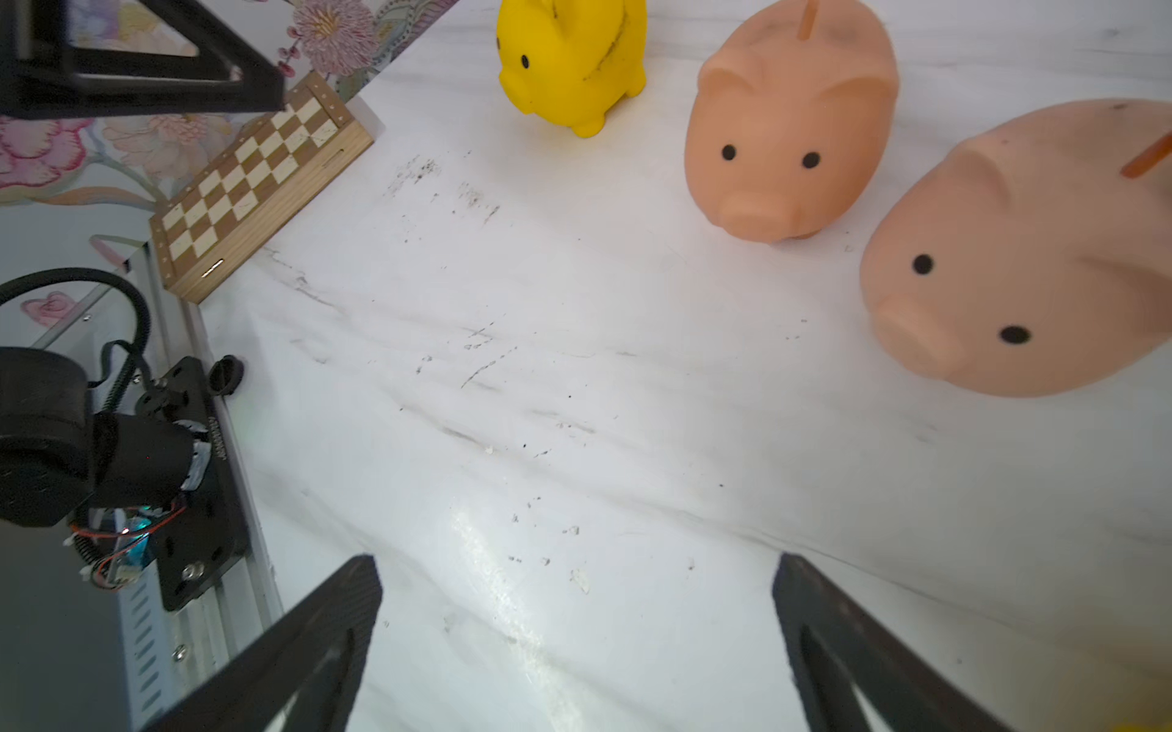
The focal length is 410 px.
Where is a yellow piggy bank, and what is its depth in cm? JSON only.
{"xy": [567, 44], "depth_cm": 26.3}
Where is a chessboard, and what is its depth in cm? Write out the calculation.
Position in the image: (295, 146)
Edges: (160, 272), (342, 102)
Apparent size = √((342 − 160)² + (272 − 102)²) = 249 px
Real size ≈ 23.8 cm
Distance from the camera = focal length × real size ÷ apparent size = 410 × 23.8 ÷ 249 = 39.2 cm
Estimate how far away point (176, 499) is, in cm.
31.5
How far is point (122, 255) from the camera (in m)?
0.477
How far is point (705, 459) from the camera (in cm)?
23.4
